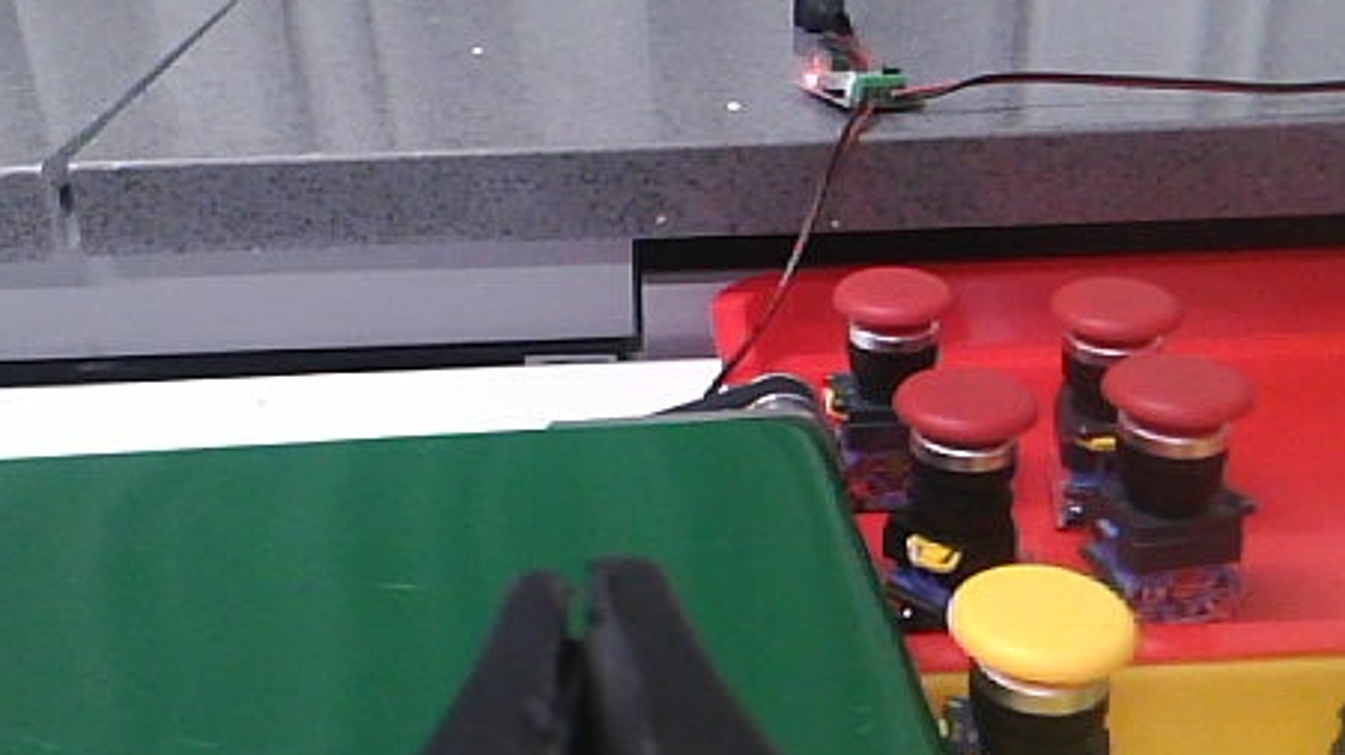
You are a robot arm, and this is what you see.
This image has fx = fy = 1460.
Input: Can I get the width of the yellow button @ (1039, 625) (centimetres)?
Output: approx. 3.8 cm
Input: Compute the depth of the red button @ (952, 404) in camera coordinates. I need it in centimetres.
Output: approx. 39.8 cm
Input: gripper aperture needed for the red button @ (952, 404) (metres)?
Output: approx. 0.036 m
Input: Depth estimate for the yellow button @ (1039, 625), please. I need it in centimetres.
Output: approx. 30.8 cm
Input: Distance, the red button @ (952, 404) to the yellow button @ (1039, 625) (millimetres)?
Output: approx. 98 mm
